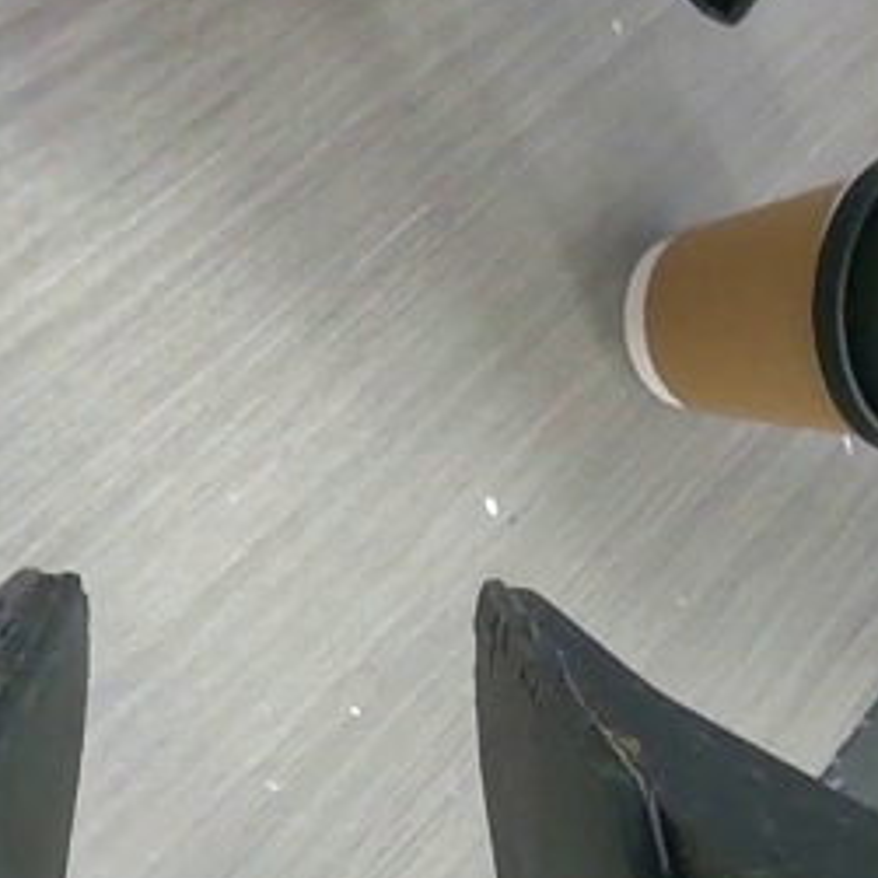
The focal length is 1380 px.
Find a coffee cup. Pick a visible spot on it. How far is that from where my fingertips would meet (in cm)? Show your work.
Where the fingertips would meet: pixel (276, 603), depth ≈ 14.9 cm
Coffee cup: pixel (858, 306), depth ≈ 39.0 cm
Forward = object depth - fingertip depth = 39.0 - 14.9 = 24.1 cm
Right of the fingertips ≈ 16.0 cm
Down from the fingertips ≈ -5.5 cm
Distance = sqrt(forward^2 + right^2 + down^2) = sqrt(24.1^2 + 16.0^2 + (-5.5)^2) = 29.4 cm
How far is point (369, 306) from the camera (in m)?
0.419
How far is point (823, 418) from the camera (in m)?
0.416
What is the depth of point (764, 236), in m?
0.422
